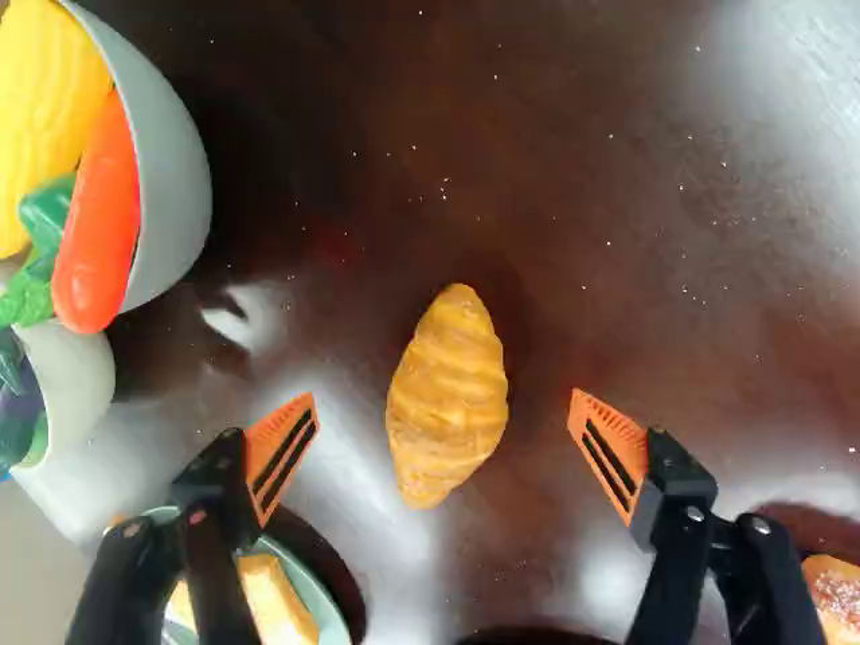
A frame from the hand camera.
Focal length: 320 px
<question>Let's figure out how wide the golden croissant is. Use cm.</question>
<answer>6.3 cm</answer>
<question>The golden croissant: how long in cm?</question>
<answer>11.8 cm</answer>
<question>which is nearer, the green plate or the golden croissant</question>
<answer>the golden croissant</answer>
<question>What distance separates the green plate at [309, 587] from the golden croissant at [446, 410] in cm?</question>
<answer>24.2 cm</answer>
